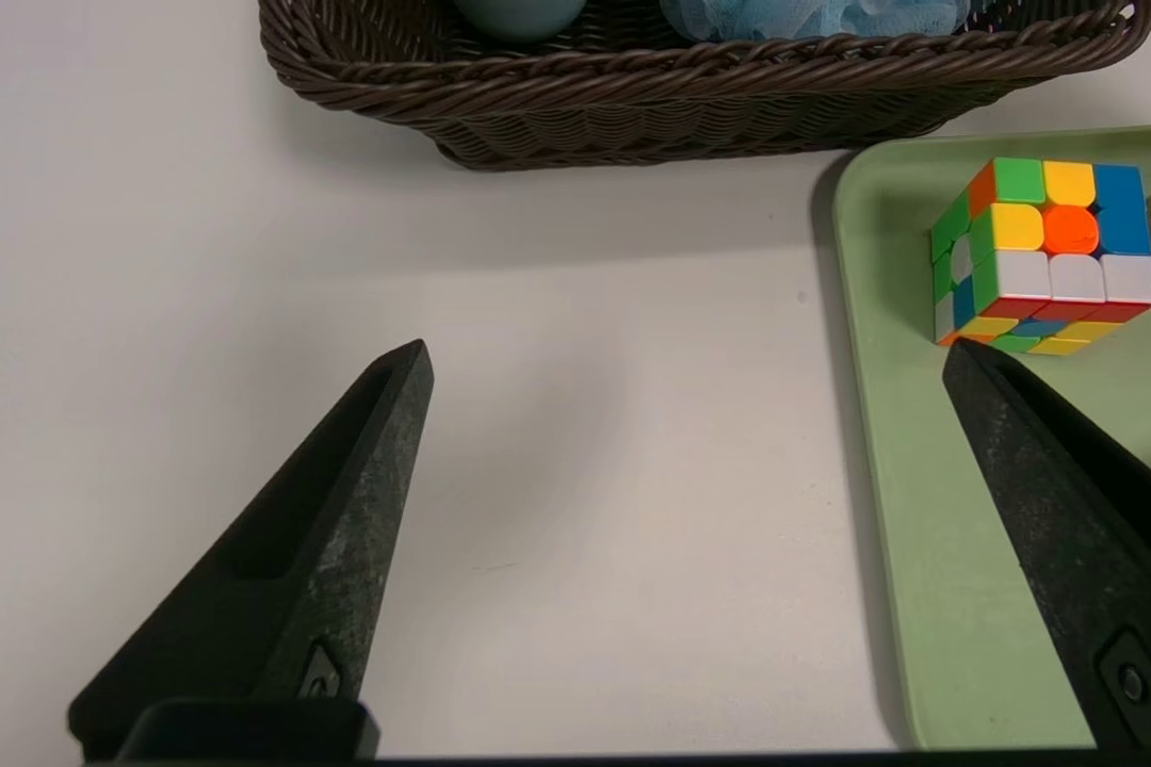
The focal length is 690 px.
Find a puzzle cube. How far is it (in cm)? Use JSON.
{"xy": [1044, 267], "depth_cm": 24.0}
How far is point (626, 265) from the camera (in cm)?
30.6
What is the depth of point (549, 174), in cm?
32.0
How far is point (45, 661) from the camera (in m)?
0.267
